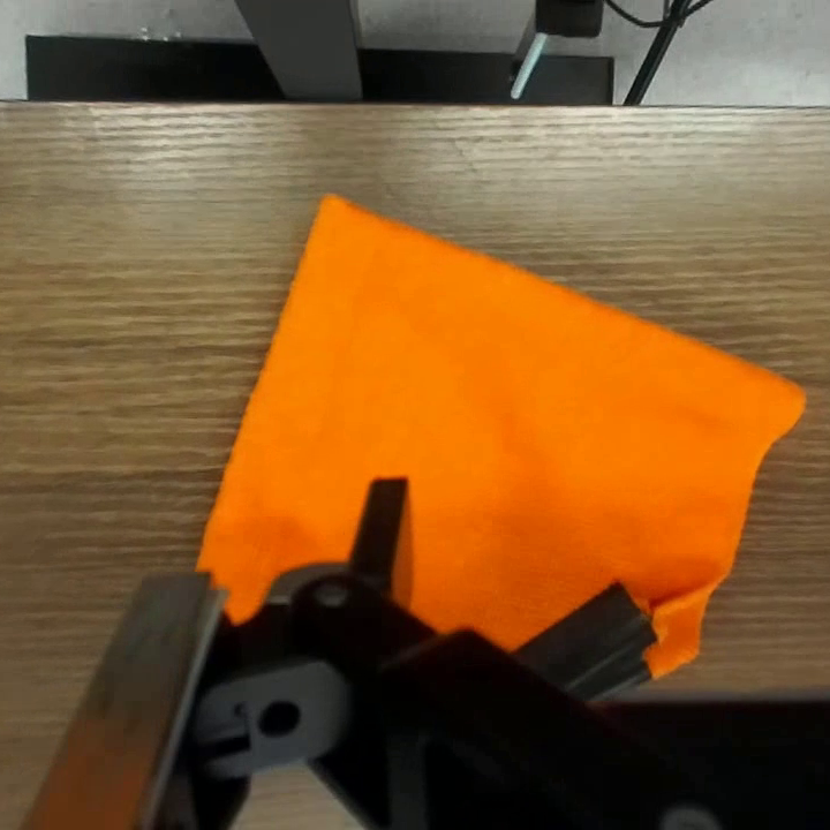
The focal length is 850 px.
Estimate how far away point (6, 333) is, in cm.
26.1
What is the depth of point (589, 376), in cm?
27.0
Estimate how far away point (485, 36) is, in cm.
90.6
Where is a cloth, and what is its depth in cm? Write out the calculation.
Pixel: (576, 430)
Opposite edges: (251, 395), (722, 578)
Size in pixels = √((722 − 251)² + (578 − 395)²) = 505 px
Actual size ≈ 16.7 cm
Depth = focal length × actual size ÷ size in pixels = 850 × 16.7 ÷ 505 = 28.1 cm
